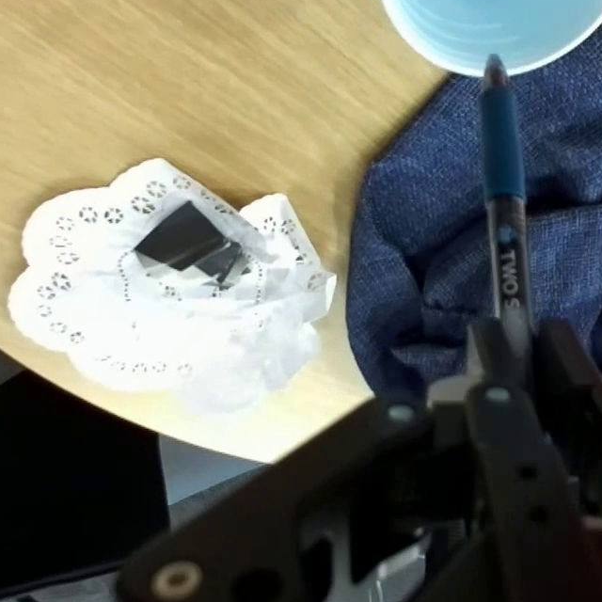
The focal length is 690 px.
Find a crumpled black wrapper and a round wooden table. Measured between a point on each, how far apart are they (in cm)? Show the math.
Crumpled black wrapper: at (185, 239), depth ~ 43.0 cm
Round wooden table: at (209, 53), depth ~ 37.6 cm
Difference across the image ~ 10.2 cm
Depth difference = 43.0 - 37.6 = 5.4 cm
Distance = sqrt(difference across the image**2 + depth difference**2) = sqrt(10.2**2 + 5.4**2) = 11.5 cm
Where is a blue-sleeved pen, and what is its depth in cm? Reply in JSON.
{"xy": [503, 140], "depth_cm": 17.9}
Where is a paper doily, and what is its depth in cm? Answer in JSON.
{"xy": [78, 278], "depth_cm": 47.3}
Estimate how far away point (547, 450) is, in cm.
10.3
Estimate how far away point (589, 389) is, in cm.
13.3
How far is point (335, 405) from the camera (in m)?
0.63
